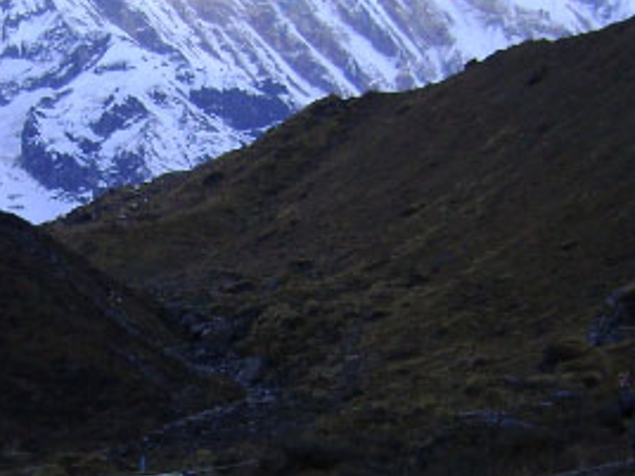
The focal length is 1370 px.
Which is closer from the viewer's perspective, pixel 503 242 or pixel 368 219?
pixel 503 242

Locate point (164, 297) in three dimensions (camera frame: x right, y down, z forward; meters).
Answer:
(-6.93, 2.73, 62.69)

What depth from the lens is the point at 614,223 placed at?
52.3 metres

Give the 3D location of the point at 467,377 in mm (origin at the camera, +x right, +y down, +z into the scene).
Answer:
(3856, 3664, 37870)

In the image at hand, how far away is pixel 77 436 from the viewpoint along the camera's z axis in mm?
37729

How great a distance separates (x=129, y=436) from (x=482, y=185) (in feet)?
103

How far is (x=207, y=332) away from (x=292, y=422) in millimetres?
16234

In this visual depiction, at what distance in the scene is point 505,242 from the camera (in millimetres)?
55984

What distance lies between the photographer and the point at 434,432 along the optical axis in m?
28.2

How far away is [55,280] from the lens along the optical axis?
161ft

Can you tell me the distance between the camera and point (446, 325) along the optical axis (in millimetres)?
47139

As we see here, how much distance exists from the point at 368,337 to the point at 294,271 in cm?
1656

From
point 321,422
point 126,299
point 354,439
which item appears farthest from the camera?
point 126,299

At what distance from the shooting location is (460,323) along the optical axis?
4709 centimetres

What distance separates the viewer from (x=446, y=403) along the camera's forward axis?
3400 cm

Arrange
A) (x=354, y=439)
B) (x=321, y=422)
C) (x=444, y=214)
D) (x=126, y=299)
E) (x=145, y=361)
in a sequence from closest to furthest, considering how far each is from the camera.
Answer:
(x=354, y=439)
(x=321, y=422)
(x=145, y=361)
(x=126, y=299)
(x=444, y=214)

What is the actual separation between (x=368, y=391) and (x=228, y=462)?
28.8 ft

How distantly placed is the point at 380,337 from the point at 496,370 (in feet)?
33.3

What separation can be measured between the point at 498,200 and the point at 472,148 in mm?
11104

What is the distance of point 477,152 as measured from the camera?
71.5 metres

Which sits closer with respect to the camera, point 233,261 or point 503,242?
point 503,242

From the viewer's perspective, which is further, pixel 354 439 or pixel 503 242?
pixel 503 242

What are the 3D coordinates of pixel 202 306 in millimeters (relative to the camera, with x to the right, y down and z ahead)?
(-4950, 2978, 59598)
